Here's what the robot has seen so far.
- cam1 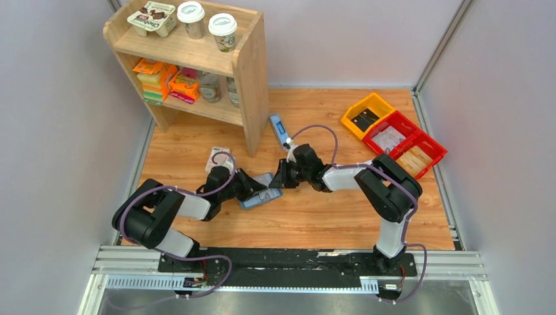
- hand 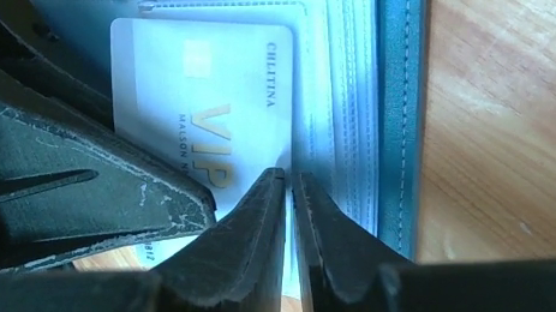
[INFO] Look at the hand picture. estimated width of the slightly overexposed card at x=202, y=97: 0.053 m
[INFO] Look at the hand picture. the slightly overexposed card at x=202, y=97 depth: 0.146 m
